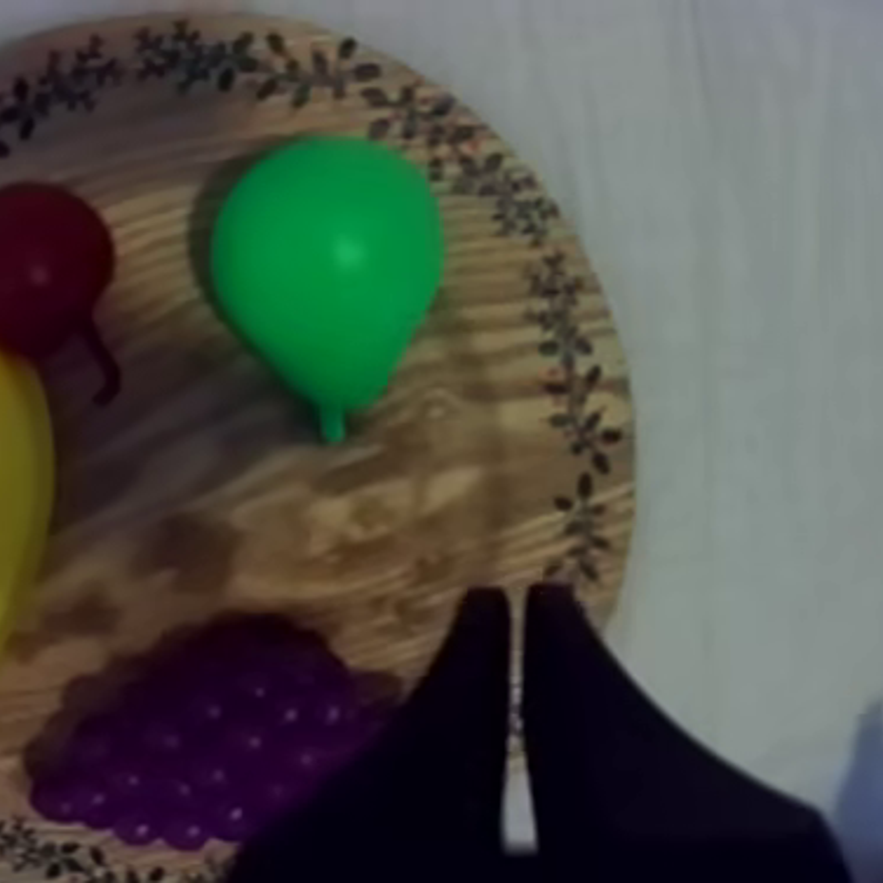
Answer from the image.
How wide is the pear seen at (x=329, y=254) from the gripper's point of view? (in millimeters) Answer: approx. 68 mm
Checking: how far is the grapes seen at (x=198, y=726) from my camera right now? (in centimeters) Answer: approx. 26.6 cm
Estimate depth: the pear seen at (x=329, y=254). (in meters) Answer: approx. 0.240 m
